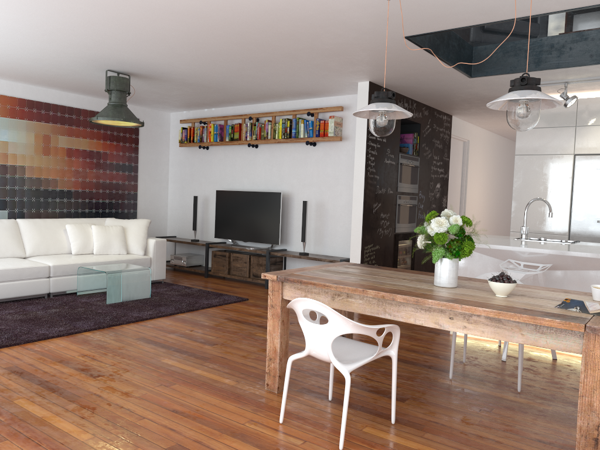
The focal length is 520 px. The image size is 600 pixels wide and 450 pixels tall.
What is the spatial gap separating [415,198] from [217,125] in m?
3.05

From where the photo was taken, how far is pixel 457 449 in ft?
8.42

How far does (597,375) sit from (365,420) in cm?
121

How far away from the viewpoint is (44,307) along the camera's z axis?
16.9ft

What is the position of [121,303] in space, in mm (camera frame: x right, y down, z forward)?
(-1880, 824, 5476)

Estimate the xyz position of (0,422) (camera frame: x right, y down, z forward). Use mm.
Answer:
(-1531, 1007, 2654)

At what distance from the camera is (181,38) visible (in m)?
4.39

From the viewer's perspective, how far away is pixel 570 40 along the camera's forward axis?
15.5ft

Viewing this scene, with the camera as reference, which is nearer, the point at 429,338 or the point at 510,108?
the point at 510,108

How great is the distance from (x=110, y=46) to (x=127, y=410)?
3.32 meters

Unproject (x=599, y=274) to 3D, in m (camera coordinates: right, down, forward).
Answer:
(2.35, 0.39, 4.07)

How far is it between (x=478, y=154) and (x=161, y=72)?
5413 mm

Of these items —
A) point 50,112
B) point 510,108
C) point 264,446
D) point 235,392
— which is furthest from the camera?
point 50,112

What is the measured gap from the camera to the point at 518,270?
13.5 feet

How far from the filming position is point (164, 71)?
5585 millimetres

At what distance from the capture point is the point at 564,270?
4.24 metres

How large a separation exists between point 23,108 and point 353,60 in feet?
14.4

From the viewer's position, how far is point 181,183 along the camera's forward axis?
8.35 metres

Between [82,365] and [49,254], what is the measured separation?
2993 millimetres

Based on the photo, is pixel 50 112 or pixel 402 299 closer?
pixel 402 299

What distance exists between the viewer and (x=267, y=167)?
725 centimetres

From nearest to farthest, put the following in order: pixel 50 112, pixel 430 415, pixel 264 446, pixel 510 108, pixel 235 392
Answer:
pixel 264 446 → pixel 510 108 → pixel 430 415 → pixel 235 392 → pixel 50 112

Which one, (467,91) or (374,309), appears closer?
(374,309)
